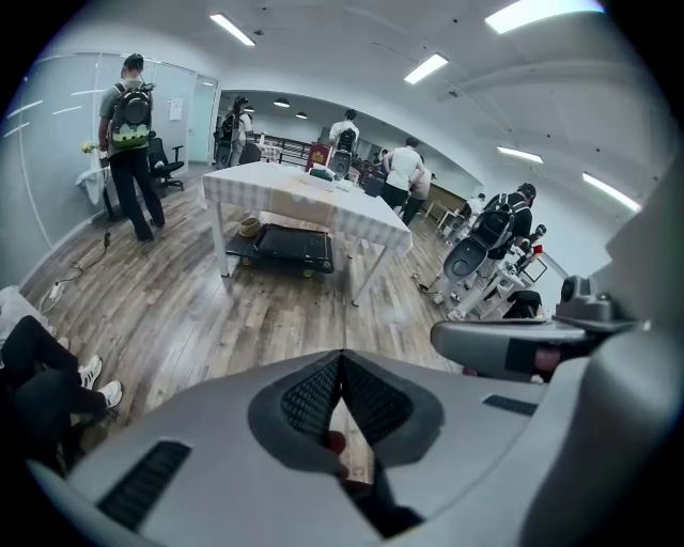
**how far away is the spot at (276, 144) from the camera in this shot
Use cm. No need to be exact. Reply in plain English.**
Looking through the camera, the spot at (276, 144) is about 343cm away.

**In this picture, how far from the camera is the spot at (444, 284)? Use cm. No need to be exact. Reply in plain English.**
The spot at (444, 284) is at a depth of 169cm.

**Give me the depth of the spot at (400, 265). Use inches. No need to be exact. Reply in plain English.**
The depth of the spot at (400, 265) is 86in.

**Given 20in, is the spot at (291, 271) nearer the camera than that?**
No

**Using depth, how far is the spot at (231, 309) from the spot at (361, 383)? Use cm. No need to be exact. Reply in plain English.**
The real-world distance between the spot at (231, 309) and the spot at (361, 383) is approximately 118cm.

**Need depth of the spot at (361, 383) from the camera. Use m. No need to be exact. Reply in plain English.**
The spot at (361, 383) sits 0.08m from the camera.

